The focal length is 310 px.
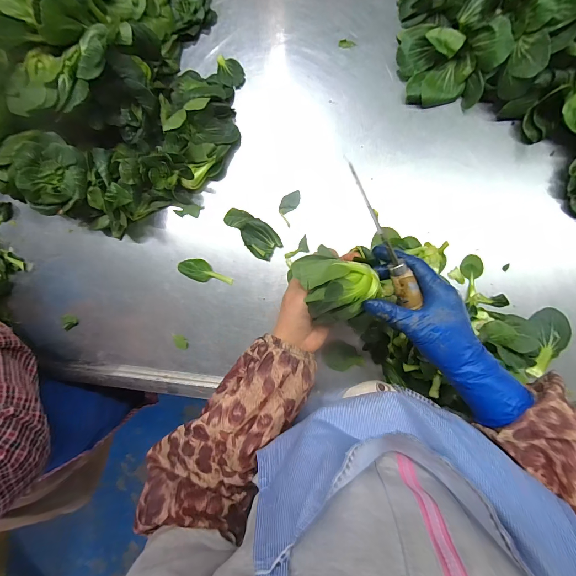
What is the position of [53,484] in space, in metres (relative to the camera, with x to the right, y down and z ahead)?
(-0.381, 0.318, 0.503)

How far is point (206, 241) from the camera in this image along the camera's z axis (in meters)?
0.488

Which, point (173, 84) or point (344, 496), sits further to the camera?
point (173, 84)

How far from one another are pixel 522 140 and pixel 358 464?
478mm

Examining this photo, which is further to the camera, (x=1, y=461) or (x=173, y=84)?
(x=173, y=84)

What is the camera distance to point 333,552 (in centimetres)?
17.7

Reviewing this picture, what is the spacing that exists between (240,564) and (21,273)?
1.863ft

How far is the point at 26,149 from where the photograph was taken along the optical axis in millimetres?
428

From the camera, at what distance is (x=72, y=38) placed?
0.401 metres

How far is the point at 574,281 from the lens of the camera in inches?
16.32

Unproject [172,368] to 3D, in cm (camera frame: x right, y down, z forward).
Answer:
(-18.0, 12.5, 48.3)

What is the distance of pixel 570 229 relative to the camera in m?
0.423

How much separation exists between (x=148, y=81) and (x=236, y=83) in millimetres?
127

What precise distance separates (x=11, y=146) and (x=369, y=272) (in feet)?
1.660

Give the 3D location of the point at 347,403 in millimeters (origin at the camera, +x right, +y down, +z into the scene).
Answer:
(58, 112, 302)

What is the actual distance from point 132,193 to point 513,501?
1.714 feet

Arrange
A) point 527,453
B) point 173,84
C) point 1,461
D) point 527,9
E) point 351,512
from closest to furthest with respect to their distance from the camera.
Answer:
point 351,512, point 527,453, point 1,461, point 527,9, point 173,84

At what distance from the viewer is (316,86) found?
0.471m

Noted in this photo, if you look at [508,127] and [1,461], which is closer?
[1,461]

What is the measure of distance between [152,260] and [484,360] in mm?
467

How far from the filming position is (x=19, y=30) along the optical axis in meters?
0.378

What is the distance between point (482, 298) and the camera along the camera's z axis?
42.4cm

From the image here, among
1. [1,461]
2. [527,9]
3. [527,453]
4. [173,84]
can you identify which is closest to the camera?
[527,453]
